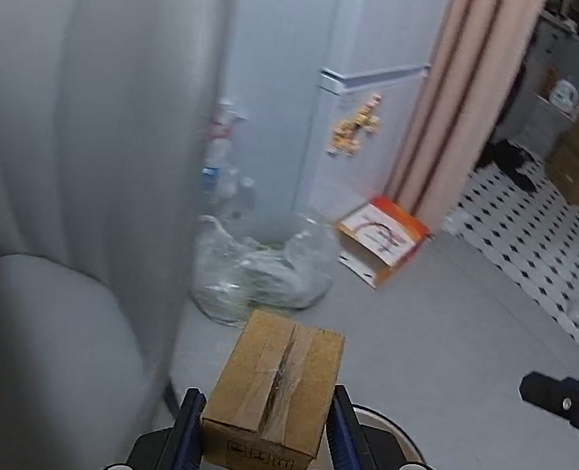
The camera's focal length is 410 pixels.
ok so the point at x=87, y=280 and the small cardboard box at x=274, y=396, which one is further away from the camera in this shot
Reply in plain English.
When the point at x=87, y=280 and the small cardboard box at x=274, y=396 are compared by camera distance, the farther is the point at x=87, y=280.

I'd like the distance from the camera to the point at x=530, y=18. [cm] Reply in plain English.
From the lens, the point at x=530, y=18 is about 83 centimetres away.

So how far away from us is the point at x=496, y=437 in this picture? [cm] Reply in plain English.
The range from the camera to the point at x=496, y=437 is 89 centimetres.

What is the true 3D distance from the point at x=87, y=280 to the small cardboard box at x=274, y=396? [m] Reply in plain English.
The real-world distance between the point at x=87, y=280 and the small cardboard box at x=274, y=396 is approximately 0.49 metres.

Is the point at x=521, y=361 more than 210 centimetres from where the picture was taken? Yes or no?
no

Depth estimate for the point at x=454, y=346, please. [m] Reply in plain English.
Measured from the camera, the point at x=454, y=346 is 1.09 metres away.

